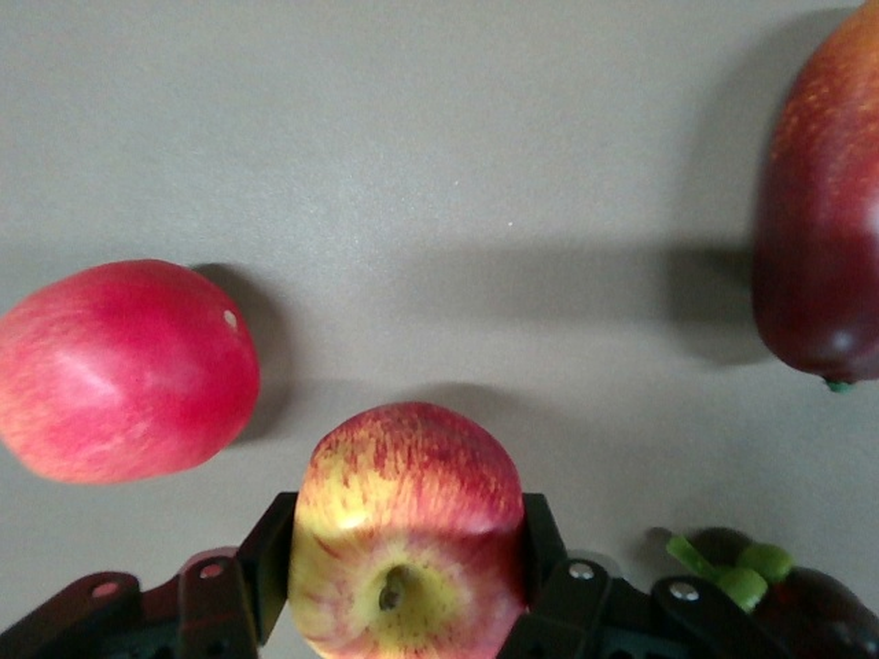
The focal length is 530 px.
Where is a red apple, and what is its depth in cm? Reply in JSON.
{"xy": [129, 367], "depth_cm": 15.0}
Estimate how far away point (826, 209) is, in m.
0.147
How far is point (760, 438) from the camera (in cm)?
19.9
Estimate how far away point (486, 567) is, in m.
0.132
